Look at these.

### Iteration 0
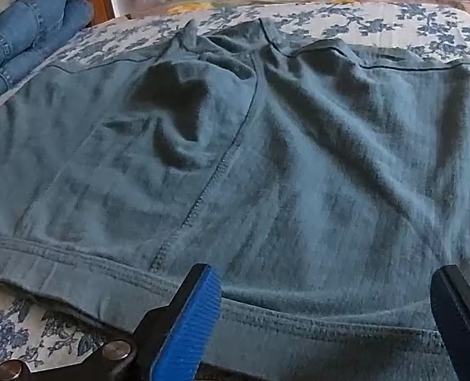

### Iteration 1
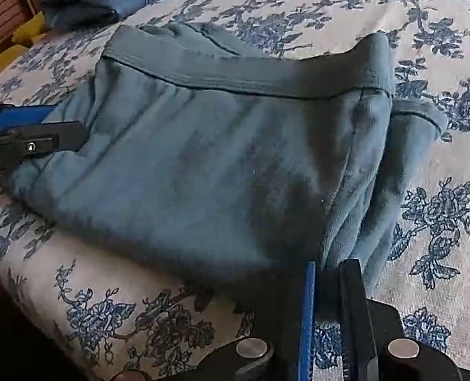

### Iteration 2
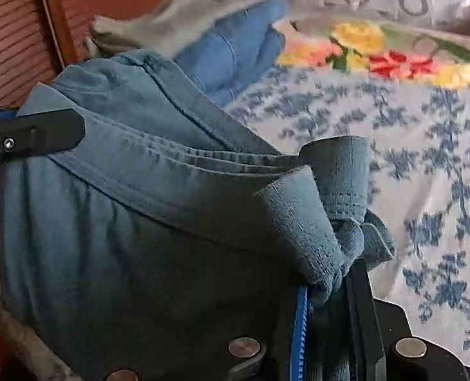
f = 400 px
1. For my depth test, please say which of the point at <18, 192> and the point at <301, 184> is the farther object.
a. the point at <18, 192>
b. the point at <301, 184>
a. the point at <18, 192>
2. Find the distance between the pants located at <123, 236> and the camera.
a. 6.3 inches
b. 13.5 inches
a. 6.3 inches
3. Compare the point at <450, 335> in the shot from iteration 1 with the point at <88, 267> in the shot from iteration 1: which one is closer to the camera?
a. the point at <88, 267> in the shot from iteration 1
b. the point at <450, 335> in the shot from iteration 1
b. the point at <450, 335> in the shot from iteration 1
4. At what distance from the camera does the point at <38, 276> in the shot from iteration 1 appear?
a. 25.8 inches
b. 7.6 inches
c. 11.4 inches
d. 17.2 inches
b. 7.6 inches
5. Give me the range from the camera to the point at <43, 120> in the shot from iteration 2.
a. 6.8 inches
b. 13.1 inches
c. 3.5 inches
a. 6.8 inches
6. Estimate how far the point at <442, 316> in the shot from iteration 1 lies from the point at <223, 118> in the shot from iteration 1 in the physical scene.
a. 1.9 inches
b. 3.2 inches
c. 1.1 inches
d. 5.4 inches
d. 5.4 inches
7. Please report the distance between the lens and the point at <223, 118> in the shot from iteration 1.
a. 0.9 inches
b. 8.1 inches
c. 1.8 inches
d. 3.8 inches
b. 8.1 inches
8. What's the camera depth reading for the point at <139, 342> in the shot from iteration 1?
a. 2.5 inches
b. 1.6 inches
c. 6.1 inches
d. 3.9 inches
c. 6.1 inches
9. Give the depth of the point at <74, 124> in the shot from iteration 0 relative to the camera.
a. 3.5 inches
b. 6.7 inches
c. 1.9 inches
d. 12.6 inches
b. 6.7 inches
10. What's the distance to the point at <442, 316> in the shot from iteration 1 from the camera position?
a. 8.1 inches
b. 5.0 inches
b. 5.0 inches
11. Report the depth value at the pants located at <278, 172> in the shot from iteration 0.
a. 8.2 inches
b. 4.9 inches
b. 4.9 inches
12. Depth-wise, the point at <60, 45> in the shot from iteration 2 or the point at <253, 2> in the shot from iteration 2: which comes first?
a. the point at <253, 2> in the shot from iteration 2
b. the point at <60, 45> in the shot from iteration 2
a. the point at <253, 2> in the shot from iteration 2
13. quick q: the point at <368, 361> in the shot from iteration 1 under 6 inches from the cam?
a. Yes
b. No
a. Yes
